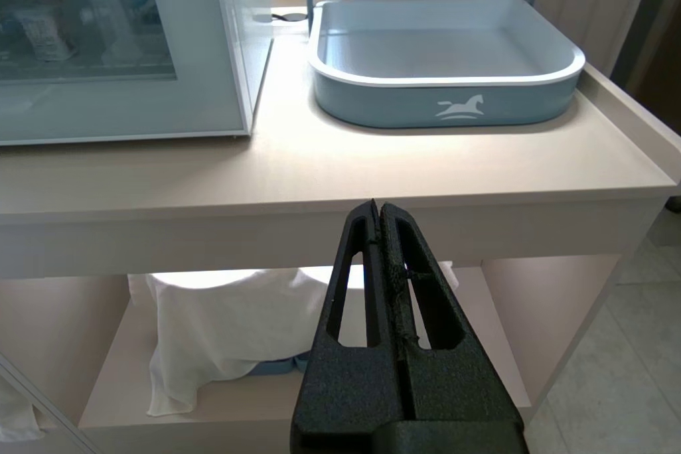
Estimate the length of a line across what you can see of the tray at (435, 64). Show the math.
Actual span ≈ 32.4 cm
Opposite edges: (310, 64), (584, 64)
Apparent span = 584 − 310 = 274 px
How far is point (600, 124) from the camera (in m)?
0.51
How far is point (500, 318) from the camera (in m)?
0.91
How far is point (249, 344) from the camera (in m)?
0.74
